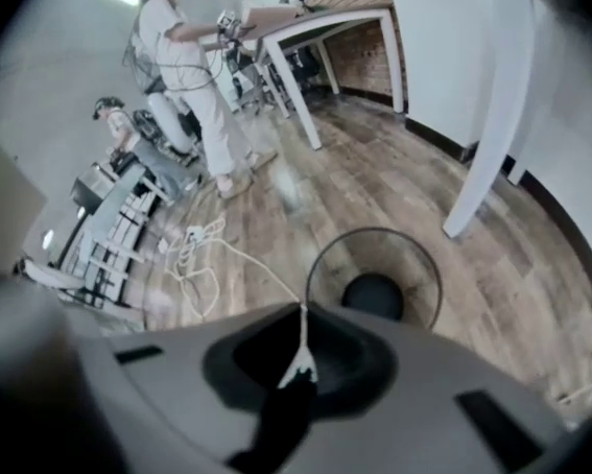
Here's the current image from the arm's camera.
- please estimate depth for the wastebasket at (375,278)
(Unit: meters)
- Around 0.446 meters.
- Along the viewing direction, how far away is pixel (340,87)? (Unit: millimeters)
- Looks like 1371 millimeters.
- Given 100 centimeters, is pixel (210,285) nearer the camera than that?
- Yes
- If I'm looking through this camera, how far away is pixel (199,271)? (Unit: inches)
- Around 35.0 inches.
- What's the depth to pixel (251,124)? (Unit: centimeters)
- It's roughly 231.7 centimeters from the lens.
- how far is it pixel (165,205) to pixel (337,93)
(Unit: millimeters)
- 3203 millimeters or so.
